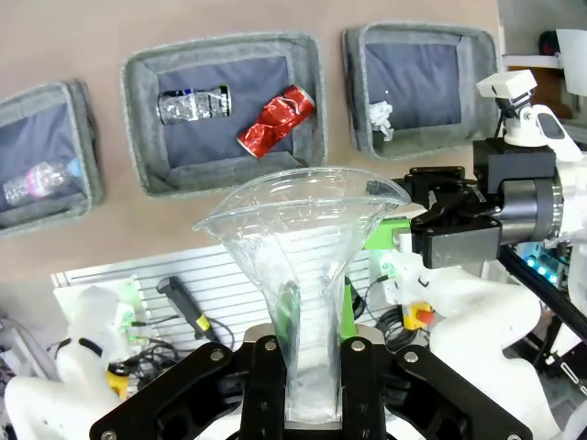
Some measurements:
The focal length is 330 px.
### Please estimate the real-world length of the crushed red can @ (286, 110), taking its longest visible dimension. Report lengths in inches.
4.9

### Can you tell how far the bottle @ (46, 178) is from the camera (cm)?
42.7

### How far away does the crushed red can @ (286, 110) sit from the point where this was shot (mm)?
484

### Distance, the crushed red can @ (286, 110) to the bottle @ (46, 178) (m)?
0.407

